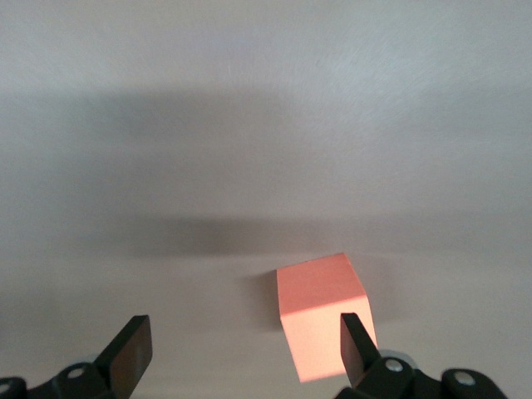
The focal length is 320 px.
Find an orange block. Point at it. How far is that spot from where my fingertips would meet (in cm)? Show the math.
Where the fingertips would meet: at (246, 317), depth ≈ 16.4 cm
Orange block: at (326, 314), depth ≈ 21.3 cm
Ahead = object depth - fingertip depth = 21.3 - 16.4 = 4.9 cm
Right of the fingertips ≈ 4.9 cm
Down from the fingertips ≈ 1.6 cm
Straight-line distance = sqrt(ahead^2 + right^2 + down^2) = sqrt(4.9^2 + 4.9^2 + 1.6^2) = 7.1 cm
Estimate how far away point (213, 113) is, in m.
0.229
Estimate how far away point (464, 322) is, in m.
0.286
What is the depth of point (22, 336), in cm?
28.9
